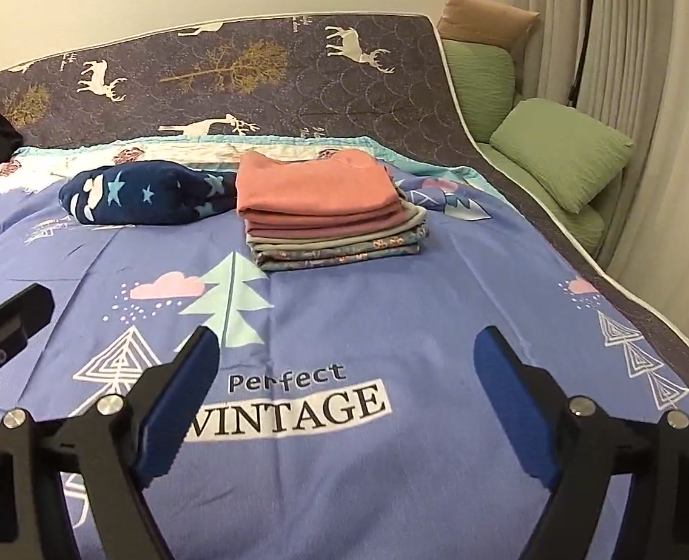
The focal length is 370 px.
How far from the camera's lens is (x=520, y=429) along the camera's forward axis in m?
0.082

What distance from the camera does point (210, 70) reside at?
1066 mm

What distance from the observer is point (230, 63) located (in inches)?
42.32

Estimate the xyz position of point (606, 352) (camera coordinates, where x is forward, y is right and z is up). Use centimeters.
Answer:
(38.5, 33.1, -10.5)

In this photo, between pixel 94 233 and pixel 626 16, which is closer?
pixel 94 233

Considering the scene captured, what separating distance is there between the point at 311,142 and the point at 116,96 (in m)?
0.766

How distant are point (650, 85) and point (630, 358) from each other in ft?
2.987

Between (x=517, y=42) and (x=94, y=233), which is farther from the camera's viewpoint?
(x=517, y=42)

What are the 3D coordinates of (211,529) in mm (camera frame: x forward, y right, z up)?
(194, -85, -167)

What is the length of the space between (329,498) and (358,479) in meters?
0.025

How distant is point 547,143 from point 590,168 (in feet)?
0.633

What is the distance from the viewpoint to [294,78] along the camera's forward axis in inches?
43.33

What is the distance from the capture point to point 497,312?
1.320 feet

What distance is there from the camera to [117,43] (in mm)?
1016

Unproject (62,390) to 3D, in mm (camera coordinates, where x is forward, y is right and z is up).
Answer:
(256, -251, -110)

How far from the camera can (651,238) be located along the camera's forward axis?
86.3cm

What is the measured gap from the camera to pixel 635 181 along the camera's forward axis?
887 millimetres

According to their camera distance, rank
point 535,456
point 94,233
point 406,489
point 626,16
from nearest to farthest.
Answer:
point 535,456 → point 406,489 → point 94,233 → point 626,16

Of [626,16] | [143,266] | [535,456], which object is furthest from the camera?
[626,16]

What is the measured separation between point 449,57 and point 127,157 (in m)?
1.151

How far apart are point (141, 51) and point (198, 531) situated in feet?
4.769

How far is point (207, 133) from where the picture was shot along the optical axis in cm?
94.6
